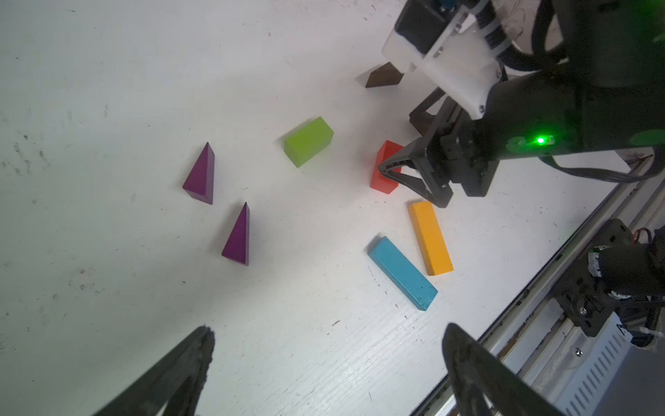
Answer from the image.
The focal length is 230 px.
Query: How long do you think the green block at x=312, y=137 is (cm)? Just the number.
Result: 6.6
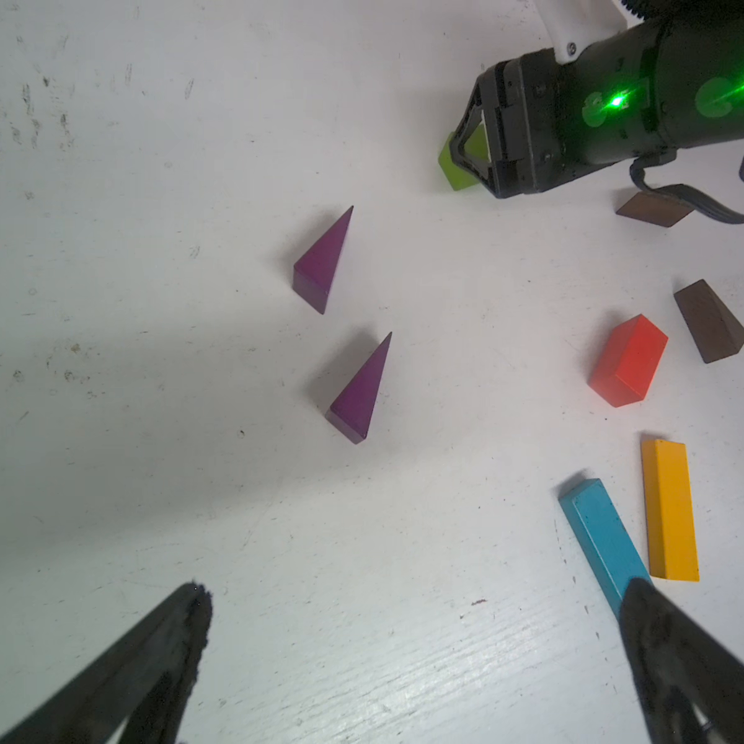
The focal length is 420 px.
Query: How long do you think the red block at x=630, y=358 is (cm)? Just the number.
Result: 6.6
